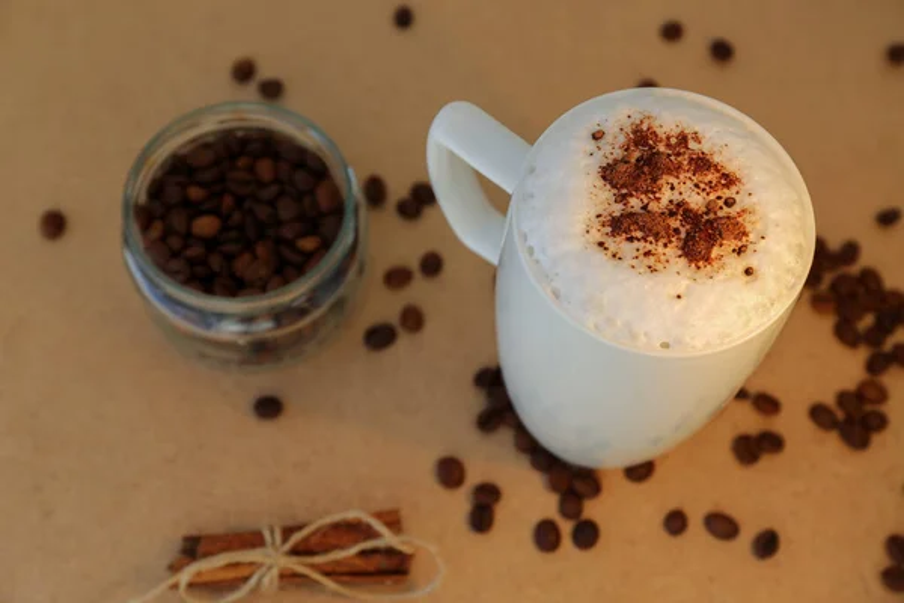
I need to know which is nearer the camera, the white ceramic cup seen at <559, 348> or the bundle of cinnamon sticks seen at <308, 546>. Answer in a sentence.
The white ceramic cup is closer to the camera.
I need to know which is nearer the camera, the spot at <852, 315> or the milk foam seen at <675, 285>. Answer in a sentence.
The milk foam seen at <675, 285> is closer to the camera.
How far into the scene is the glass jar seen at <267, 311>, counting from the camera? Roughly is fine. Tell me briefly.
Roughly 49 cm.
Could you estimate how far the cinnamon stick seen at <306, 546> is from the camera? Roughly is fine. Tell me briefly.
50 cm.
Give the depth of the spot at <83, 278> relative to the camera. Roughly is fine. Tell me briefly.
Maybe 53 cm.
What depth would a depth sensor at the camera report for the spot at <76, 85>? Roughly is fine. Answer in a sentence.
I'd estimate 56 cm.
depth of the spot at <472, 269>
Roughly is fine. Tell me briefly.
54 cm.
